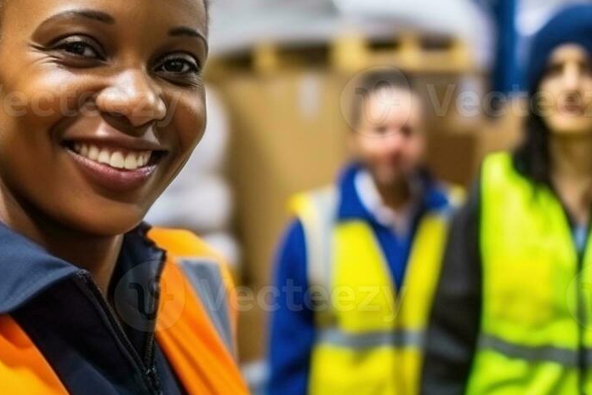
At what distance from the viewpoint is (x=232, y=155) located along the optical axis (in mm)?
4551

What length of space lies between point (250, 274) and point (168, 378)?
3342mm

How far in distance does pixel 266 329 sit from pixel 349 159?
1026 millimetres

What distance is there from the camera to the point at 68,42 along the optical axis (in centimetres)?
104

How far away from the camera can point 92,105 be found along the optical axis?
1046 mm

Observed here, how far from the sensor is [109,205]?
1071mm

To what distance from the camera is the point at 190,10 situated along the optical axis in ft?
3.69

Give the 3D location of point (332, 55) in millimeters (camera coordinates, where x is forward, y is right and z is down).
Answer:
(4080, 175, -694)

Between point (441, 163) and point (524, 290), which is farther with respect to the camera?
point (441, 163)

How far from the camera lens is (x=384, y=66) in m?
3.86

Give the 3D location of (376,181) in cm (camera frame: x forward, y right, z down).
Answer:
(307, 29, -6)

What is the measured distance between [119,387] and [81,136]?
33cm

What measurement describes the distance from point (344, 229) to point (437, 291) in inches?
24.6

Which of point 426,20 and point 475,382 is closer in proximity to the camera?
point 475,382

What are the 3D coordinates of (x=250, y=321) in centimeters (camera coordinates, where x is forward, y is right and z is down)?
(438, -24, 64)

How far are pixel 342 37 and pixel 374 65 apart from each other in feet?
0.68

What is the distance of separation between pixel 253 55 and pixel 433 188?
5.77 feet

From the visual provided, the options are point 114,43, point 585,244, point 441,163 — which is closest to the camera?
point 114,43

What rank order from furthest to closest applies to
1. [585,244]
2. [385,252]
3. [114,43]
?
[385,252] → [585,244] → [114,43]

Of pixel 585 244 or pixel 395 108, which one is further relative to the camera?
pixel 395 108

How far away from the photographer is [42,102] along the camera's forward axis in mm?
1024

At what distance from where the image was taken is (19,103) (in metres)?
1.04

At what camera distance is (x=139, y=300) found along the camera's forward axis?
1228 mm
